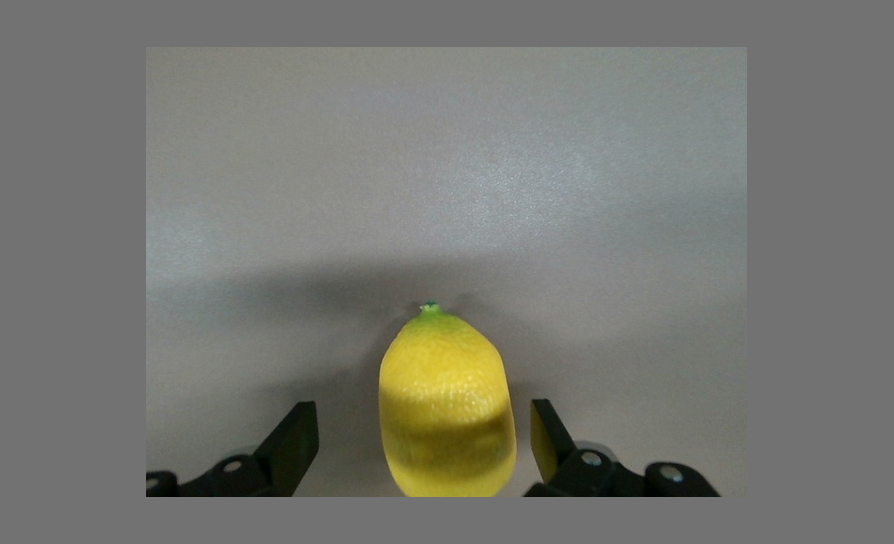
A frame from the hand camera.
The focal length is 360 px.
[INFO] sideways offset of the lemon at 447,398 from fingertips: Right: 1.0cm
